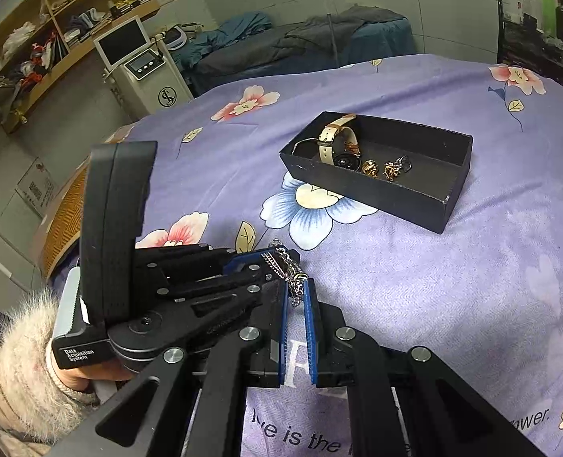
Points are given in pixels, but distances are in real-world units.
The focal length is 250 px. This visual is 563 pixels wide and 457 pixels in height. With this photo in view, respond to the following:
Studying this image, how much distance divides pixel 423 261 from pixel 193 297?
0.170 m

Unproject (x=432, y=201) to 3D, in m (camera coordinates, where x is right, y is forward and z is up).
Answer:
(0.113, 0.159, 0.020)

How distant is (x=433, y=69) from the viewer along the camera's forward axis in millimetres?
319

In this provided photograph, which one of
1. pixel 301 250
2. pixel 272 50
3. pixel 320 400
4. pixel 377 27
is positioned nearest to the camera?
pixel 320 400

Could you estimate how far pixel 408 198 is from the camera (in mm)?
179

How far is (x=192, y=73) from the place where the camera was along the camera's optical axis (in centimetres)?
157.5

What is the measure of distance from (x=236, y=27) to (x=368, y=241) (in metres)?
2.082

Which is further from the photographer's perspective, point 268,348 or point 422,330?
point 422,330

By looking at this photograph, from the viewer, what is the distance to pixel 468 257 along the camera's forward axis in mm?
155

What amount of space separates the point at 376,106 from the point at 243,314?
0.335 meters

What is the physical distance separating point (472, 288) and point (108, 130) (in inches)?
80.44

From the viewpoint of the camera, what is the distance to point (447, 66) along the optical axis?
1.035 feet

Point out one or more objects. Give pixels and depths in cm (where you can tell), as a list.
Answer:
- screen [141,62]: 111.3 cm
- cream strap [337,140]

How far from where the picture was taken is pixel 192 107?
0.646 meters

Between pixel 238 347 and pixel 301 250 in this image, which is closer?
pixel 238 347

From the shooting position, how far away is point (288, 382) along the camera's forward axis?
6.26 inches

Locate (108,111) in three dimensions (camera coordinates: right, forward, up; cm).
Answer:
(-128.6, 131.6, 84.1)

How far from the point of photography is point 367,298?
17.7 centimetres
